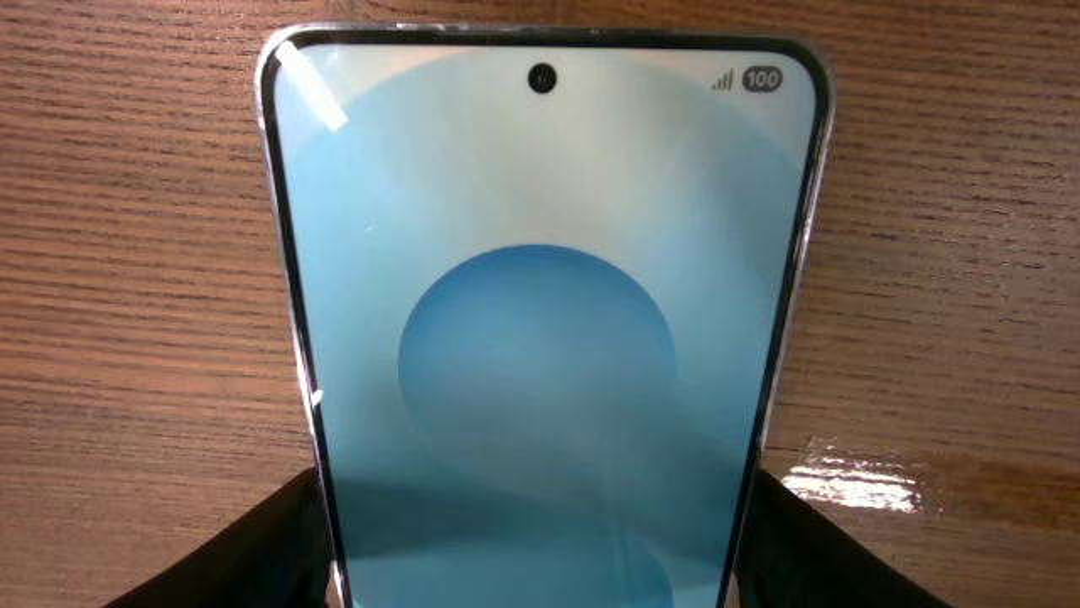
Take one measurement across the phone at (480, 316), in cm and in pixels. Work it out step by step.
Real span ≈ 7.0 cm
Opposite edges: (292, 316), (787, 316)
Apparent span = 787 - 292 = 495 px
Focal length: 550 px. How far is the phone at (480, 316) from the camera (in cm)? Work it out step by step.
Depth = focal length × real span / apparent span = 550 × 7.0 / 495 = 7.8 cm
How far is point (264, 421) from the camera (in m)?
0.122
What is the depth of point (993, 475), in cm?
12.2
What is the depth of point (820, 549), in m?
0.067
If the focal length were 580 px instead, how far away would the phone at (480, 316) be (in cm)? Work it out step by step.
Depth = focal length × real span / apparent span = 580 × 7.0 / 495 = 8.2 cm
